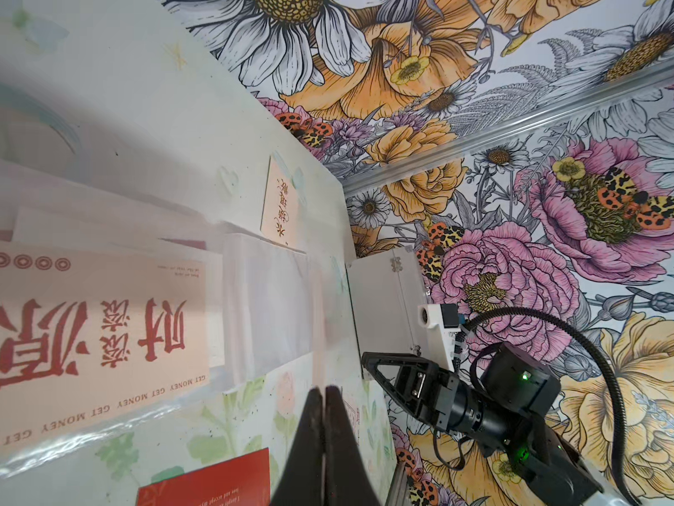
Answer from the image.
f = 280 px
Operator: which is nearer, pixel (518, 396) or pixel (657, 368)
Robot: pixel (518, 396)
Operator: Am I right that pixel (376, 370) is closer to the camera than pixel (17, 133), or not?
Robot: No.
Operator: Tell me which of pixel (489, 414) and pixel (231, 420) sits nearer to the lens.
Robot: pixel (231, 420)
Operator: depth from camera for pixel (8, 227)
In cm, please.
Robot: 14.1
Operator: How long would a straight line from pixel (376, 370) to pixel (8, 227) be (cm)?
Robot: 36.2
